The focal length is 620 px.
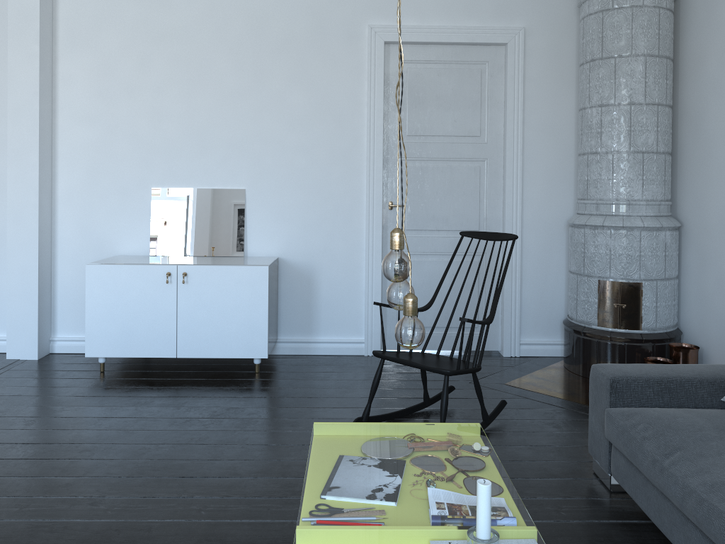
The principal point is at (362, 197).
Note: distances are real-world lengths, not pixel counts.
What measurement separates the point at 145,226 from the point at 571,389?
3.18 m

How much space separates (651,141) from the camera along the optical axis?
13.3ft

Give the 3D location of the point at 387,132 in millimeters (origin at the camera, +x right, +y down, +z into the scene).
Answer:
(191, -492, 4733)

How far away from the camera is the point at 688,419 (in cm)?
233

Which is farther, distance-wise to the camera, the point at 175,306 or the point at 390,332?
the point at 390,332

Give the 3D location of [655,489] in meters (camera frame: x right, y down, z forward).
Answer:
(1.02, 1.01, 2.17)

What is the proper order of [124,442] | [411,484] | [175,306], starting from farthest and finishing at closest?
1. [411,484]
2. [175,306]
3. [124,442]

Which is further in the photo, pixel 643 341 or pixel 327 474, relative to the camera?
pixel 327 474

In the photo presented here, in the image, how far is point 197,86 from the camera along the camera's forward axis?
4652 millimetres

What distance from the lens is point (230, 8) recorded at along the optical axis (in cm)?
465

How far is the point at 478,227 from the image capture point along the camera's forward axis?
4749 mm

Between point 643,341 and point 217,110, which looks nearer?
point 643,341

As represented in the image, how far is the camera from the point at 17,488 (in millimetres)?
2558

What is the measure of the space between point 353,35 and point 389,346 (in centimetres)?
236

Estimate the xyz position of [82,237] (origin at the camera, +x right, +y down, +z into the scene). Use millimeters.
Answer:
(-2090, 298, 4653)

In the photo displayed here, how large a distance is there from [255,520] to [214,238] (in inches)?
101

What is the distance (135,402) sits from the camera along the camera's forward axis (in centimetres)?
360

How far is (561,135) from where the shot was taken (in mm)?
4701

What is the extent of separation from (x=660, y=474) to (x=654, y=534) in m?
0.37

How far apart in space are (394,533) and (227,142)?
7180 mm

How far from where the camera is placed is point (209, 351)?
412cm

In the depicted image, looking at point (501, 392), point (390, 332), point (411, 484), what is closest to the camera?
point (501, 392)

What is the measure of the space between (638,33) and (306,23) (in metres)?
2.31
